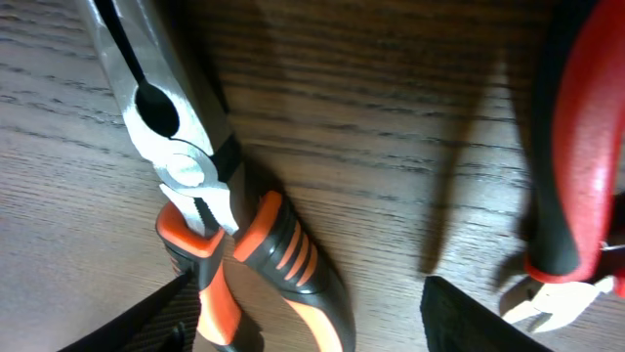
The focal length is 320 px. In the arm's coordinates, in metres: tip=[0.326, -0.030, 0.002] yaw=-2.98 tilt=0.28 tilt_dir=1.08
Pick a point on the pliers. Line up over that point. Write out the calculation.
Pliers: pixel (170, 107)
Going straight down, the gripper lands at: (308, 291)
Gap right in the picture ≈ -0.029 m
Gap up in the picture ≈ 0.056 m
Picture right, in the arm's axes = (cos(yaw), sin(yaw)) = (cos(-2.98), sin(-2.98)) = (-0.987, -0.161)
Picture up, in the arm's axes = (-sin(yaw), cos(yaw)) = (0.161, -0.987)
Move = gap right × picture right + gap up × picture up = -0.029 × (-0.987, -0.161) + 0.056 × (0.161, -0.987) = (0.038, -0.051) m
Target = tip + move = (0.326, -0.030) + (0.038, -0.051) = (0.364, -0.081) m
Distance to move = √(0.038² + (-0.051)²) = 0.064 m
Lined up to begin with (within 0.02 m)? 0.064 ≥ 0.02, so no
